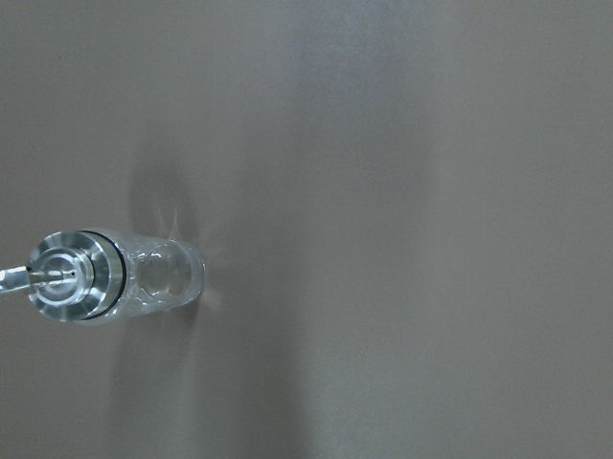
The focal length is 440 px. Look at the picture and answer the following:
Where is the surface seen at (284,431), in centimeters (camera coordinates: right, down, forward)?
(-2.0, 18.4, 39.9)

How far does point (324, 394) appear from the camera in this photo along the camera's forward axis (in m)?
0.400

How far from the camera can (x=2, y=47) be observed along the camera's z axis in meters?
0.437

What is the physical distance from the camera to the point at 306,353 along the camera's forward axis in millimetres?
404

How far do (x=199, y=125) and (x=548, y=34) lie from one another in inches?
13.39

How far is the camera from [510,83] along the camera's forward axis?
414 mm

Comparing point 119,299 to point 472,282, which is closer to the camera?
point 119,299

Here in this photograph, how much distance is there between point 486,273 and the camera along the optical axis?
402 millimetres

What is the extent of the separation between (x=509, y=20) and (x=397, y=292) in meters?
0.278

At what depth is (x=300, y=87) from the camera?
421mm

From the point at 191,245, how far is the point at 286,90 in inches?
6.79

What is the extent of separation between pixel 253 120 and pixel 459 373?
0.300m

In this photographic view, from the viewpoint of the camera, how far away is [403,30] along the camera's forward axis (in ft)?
1.382

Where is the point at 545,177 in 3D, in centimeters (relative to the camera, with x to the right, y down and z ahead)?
(21.8, -4.7, 40.6)

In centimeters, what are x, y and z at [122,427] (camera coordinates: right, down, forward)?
(-17.0, 18.3, 40.5)

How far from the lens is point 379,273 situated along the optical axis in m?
0.406

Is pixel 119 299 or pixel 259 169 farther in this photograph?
pixel 259 169

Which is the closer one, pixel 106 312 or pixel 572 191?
pixel 106 312

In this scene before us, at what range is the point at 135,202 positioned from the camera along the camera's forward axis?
1.377 feet

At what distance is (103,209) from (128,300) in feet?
0.593

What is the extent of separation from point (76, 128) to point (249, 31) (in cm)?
19.2
